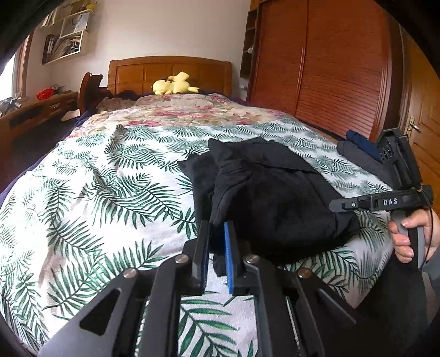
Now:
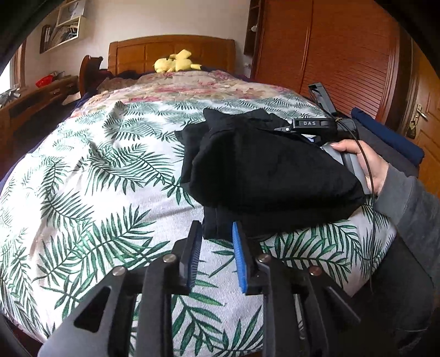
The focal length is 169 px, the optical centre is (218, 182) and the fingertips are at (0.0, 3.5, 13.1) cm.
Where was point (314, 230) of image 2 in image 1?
[314, 258]
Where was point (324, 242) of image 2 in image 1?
[323, 268]
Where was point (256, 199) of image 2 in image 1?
[264, 237]
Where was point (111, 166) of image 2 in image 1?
[116, 196]
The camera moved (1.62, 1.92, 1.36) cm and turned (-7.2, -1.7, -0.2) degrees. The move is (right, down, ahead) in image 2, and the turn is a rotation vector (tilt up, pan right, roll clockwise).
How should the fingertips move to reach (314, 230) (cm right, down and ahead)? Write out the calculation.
Same point in image 1: (314, 258)
Lens distortion: too large to triangulate
Estimated depth ≈ 17.6 cm
Right of the camera ≈ 11.6 cm
Down from the camera ≈ 5.8 cm
Offset = (right, down, depth) - fingertips = (11.6, 5.8, 17.6) - (0.0, 3.5, 13.1) = (11.6, 2.3, 4.5) cm
Would closing now pinch that exact spot? no
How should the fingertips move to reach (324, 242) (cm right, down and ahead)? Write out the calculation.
Same point in image 1: (323, 268)
Lens distortion: too large to triangulate
Estimated depth ≈ 16.3 cm
Right of the camera ≈ 12.5 cm
Down from the camera ≈ 7.1 cm
Offset = (right, down, depth) - fingertips = (12.5, 7.1, 16.3) - (0.0, 3.5, 13.1) = (12.5, 3.6, 3.2) cm
Would closing now pinch that exact spot? no
